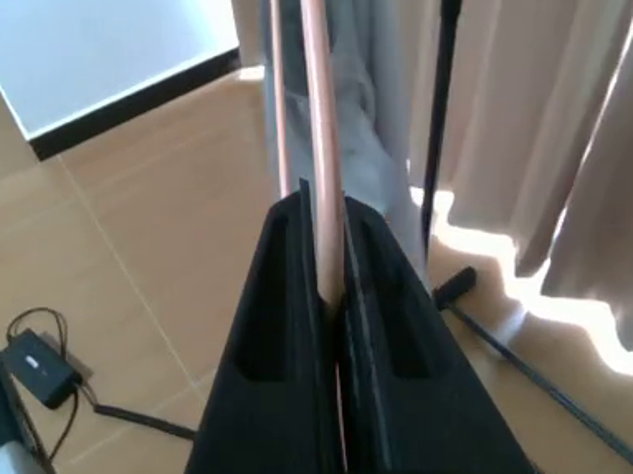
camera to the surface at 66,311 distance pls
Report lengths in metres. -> 1.331
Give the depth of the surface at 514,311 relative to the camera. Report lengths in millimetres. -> 1152
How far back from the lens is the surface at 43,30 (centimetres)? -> 159.7
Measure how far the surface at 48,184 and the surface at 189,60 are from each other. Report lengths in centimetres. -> 68.6
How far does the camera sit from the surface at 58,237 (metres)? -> 1.496
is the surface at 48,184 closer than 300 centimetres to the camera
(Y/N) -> Y
